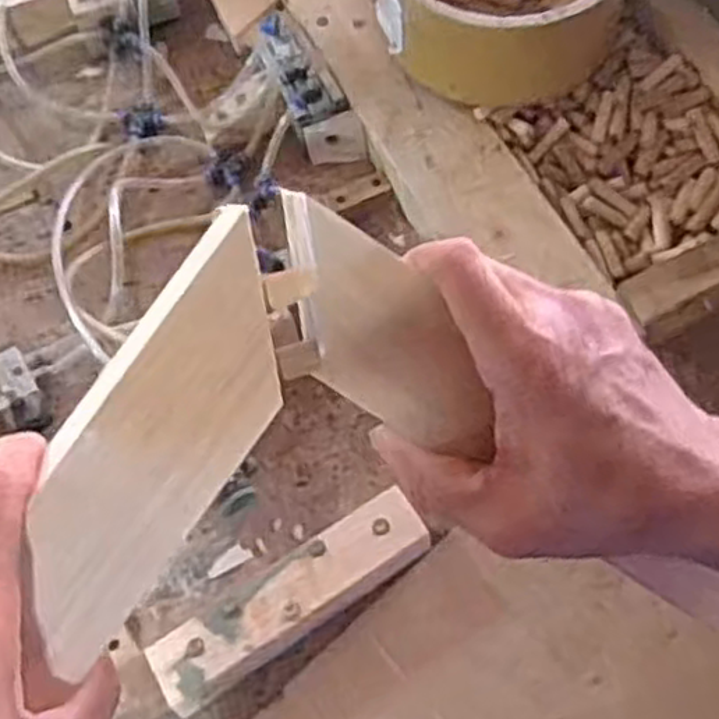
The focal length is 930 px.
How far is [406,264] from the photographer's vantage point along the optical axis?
0.353 m

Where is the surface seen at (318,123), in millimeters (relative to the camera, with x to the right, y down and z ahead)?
(-39, -227, 871)

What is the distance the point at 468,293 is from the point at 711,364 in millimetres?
483

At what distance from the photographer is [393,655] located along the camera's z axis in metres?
0.709

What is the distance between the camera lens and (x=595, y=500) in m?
0.346

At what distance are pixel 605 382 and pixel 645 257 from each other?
46.2 centimetres

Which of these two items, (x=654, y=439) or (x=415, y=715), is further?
(x=415, y=715)

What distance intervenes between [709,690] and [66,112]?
778 millimetres

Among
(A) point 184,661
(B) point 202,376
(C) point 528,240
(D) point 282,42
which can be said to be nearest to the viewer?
(B) point 202,376

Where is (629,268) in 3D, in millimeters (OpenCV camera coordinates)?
(227, -78, 781)

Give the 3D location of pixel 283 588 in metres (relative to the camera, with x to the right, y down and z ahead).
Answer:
(-0.053, 0.158, 0.687)

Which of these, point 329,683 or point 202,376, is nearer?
point 202,376

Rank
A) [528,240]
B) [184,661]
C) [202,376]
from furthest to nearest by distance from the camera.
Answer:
[528,240], [184,661], [202,376]

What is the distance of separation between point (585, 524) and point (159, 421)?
157mm

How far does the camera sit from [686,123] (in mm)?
802

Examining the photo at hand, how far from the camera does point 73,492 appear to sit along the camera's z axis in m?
0.321

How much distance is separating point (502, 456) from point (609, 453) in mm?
39

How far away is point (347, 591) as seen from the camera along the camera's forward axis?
2.235 feet

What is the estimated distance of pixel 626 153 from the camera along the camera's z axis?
2.688 feet

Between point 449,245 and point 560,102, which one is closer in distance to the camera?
point 449,245

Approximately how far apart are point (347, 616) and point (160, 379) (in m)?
0.436

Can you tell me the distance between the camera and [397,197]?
85.8cm

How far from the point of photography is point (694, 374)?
762mm
